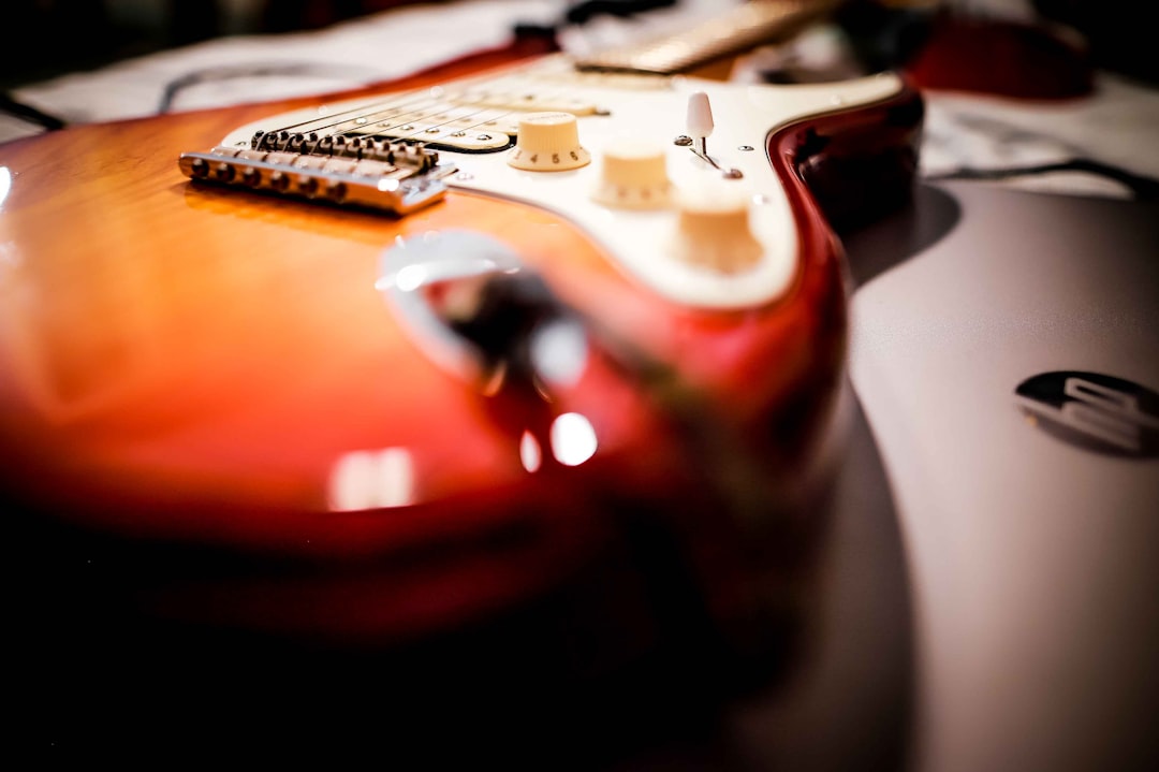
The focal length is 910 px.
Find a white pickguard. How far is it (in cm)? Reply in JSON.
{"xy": [686, 171], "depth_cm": 26.8}
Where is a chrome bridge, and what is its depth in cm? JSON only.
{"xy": [329, 174], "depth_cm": 25.7}
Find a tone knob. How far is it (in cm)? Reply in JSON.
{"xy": [715, 229], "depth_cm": 21.3}
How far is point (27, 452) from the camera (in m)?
0.178
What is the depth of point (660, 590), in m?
0.186
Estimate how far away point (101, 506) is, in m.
0.173
